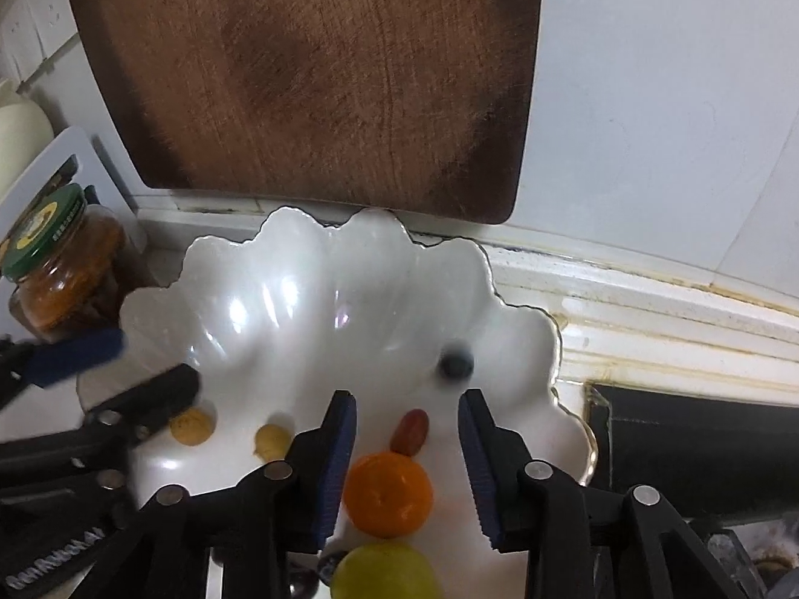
Question: How far does the camera sit from the red oblong fruit @ 411,431?
Answer: The depth is 193 millimetres.

Question: Which object has the greater depth, the blueberry or the orange fruit @ 388,493?
Answer: I think the blueberry.

Question: Guess how far the white scalloped bowl is from the lens.
Answer: I'd say 241 millimetres.

